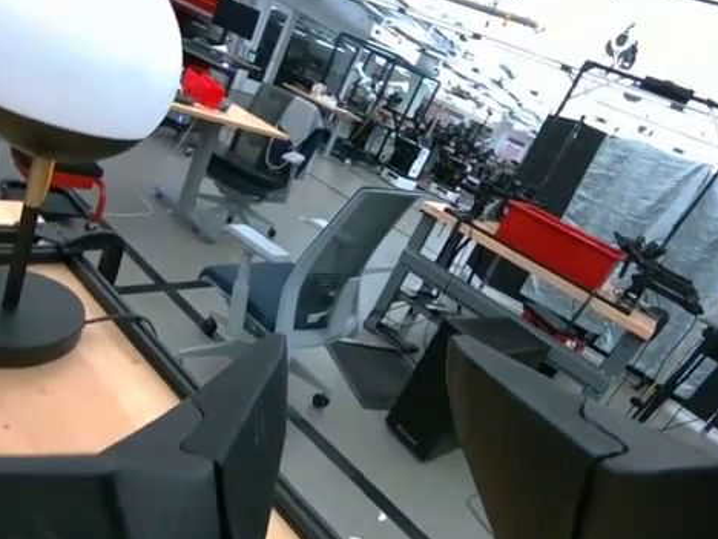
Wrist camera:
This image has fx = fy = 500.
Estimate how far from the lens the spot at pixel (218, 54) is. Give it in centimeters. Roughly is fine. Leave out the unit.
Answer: 381
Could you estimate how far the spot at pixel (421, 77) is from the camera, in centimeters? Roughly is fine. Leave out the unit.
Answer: 564
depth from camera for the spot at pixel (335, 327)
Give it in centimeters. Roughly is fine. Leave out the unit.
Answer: 183
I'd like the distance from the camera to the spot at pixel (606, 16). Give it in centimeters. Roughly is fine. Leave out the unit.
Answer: 453
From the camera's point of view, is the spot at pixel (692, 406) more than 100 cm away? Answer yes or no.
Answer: Yes
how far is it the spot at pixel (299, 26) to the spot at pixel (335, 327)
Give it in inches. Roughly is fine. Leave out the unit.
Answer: 186
